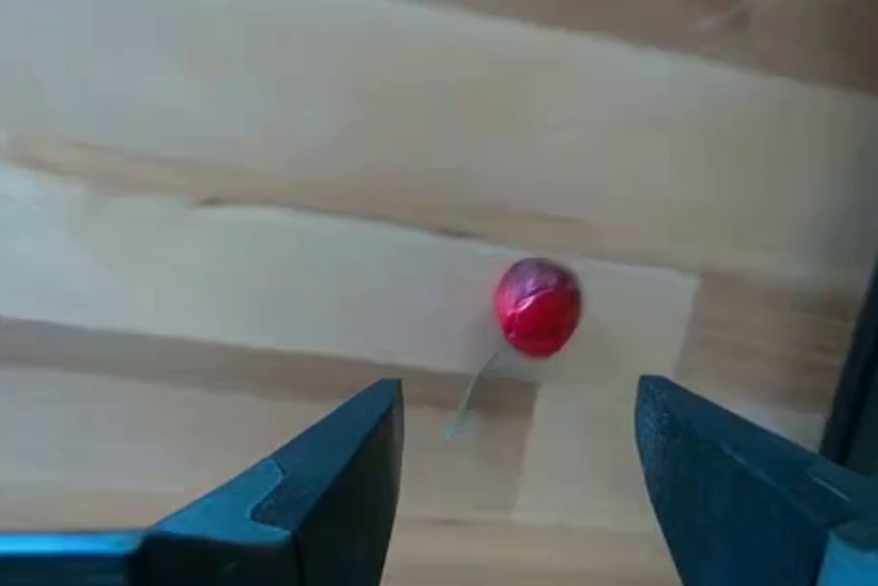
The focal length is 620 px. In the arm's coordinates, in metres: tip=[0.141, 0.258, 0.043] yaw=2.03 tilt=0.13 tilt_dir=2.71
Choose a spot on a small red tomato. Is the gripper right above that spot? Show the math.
Small red tomato: at (539, 302)
Where the gripper would land: (481, 308)
Gap right in the picture ≈ 0.013 m
Gap up in the picture ≈ 0.004 m
Picture right, in the arm's axes = (cos(yaw), sin(yaw)) = (cos(2.03), sin(2.03)) = (-0.443, 0.896)
Picture up, in the arm's axes = (-sin(yaw), cos(yaw)) = (-0.896, -0.443)
Move = gap right × picture right + gap up × picture up = 0.013 × (-0.443, 0.896) + 0.004 × (-0.896, -0.443) = (-0.009, 0.010) m
Target = tip + move = (0.141, 0.258) + (-0.009, 0.010) = (0.132, 0.268) m
Distance to move = √((-0.009)² + 0.010²) = 0.013 m
Lined up (within 0.02 m)? 0.013 < 0.02, so yes
